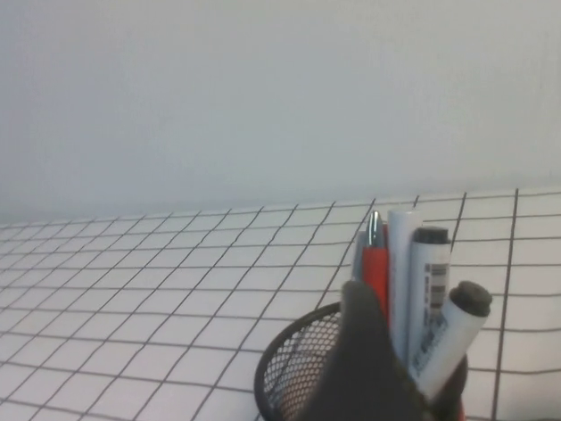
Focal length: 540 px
Prompt: How far from the camera would you say the red pen at x=377, y=275 is? (Unit: cm)
Response: The camera is 23.6 centimetres from the red pen at x=377, y=275.

Prompt: How far from the camera would you say the leaning marker at x=454, y=330 is? (Unit: cm)
Response: The camera is 20.0 centimetres from the leaning marker at x=454, y=330.

Prompt: How far from the camera would you say the surface at x=158, y=348 is? (Unit: cm)
Response: The camera is 48.6 centimetres from the surface at x=158, y=348.

